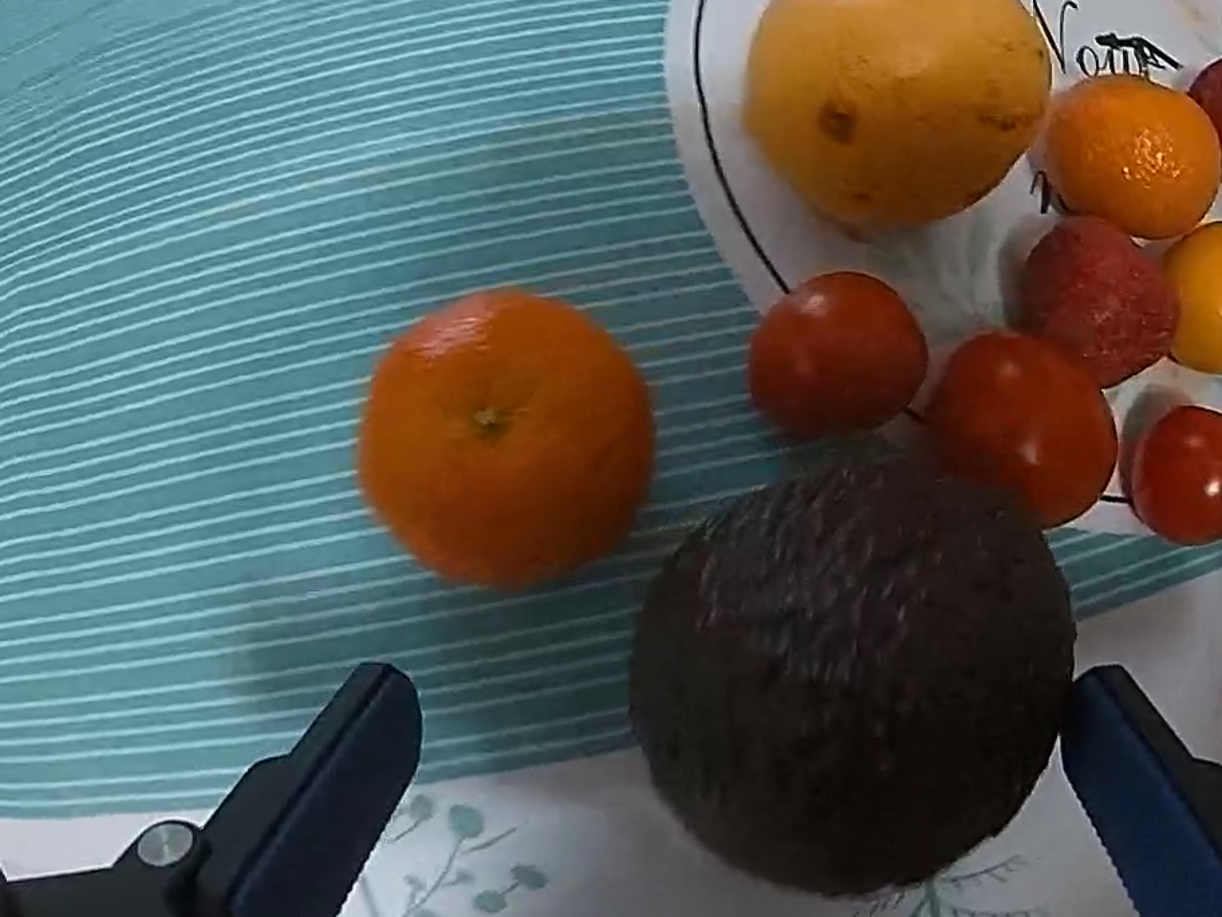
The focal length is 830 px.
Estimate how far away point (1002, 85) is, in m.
0.12
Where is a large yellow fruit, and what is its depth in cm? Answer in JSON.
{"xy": [898, 90], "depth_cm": 11.8}
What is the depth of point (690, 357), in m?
0.15
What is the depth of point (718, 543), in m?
0.10
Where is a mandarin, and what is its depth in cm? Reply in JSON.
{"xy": [509, 432], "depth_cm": 10.9}
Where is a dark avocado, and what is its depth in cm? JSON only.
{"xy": [851, 680], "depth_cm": 8.6}
